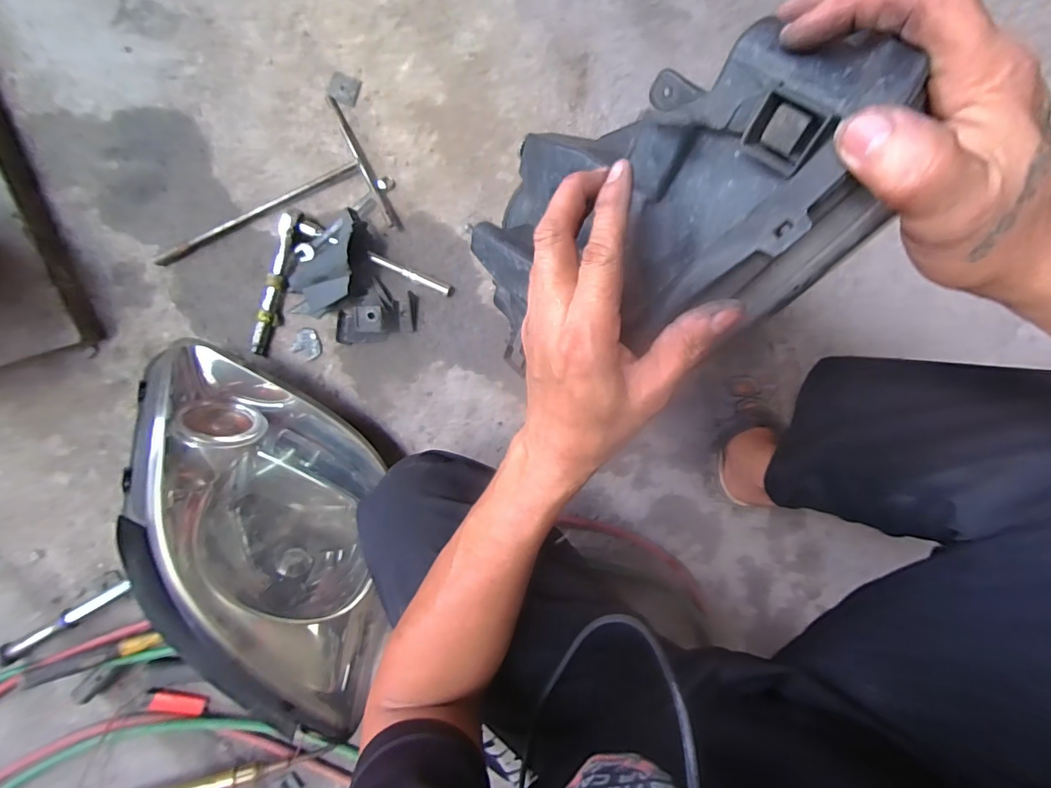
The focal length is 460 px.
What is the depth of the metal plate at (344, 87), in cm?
59.5
